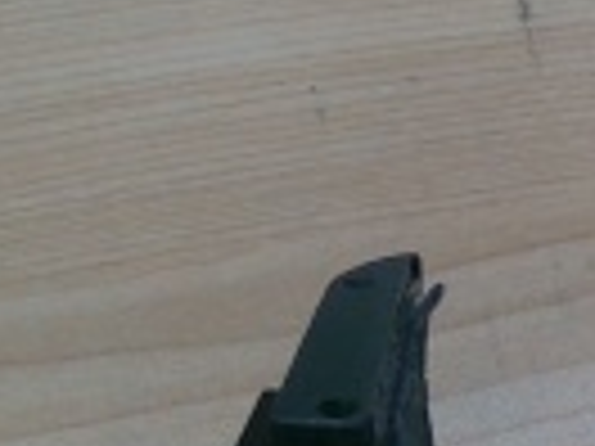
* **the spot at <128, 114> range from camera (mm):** 195
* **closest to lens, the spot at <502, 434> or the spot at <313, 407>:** spot at <313, 407>
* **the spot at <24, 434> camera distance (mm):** 161
